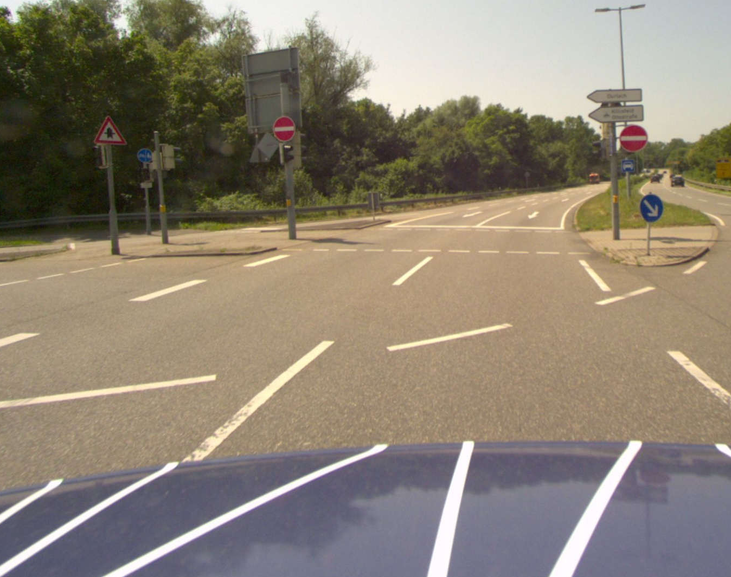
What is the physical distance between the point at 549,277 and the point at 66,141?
2741 centimetres

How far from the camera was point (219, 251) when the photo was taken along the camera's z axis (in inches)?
595

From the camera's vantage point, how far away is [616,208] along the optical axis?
2287cm

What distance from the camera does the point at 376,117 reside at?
4914cm

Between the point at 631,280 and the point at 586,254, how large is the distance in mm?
3408

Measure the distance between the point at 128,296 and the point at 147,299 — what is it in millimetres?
664

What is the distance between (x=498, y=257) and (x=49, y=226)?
80.7ft

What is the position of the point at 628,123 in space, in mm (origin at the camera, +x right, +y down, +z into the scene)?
(7094, -4342, 11674)

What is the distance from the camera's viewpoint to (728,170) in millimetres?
45874

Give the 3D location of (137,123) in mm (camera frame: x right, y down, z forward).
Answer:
(-11990, -9113, 28774)

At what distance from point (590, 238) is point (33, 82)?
26538 millimetres

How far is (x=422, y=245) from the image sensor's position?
1387 cm

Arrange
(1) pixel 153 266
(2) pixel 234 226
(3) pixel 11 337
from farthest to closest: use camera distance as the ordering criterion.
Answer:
(2) pixel 234 226
(1) pixel 153 266
(3) pixel 11 337

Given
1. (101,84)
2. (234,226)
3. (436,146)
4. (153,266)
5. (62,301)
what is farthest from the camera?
(436,146)

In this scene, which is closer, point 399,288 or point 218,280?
point 399,288

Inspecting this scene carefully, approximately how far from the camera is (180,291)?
9176 millimetres

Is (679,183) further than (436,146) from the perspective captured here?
Yes

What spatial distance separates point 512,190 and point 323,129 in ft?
82.7

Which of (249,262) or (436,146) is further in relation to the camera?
(436,146)

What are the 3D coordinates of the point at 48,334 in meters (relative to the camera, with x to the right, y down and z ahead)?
(-3.60, 0.44, 6.97)

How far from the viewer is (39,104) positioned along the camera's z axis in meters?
26.1

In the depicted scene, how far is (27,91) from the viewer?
83.8 feet

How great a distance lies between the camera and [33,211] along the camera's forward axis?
27708mm
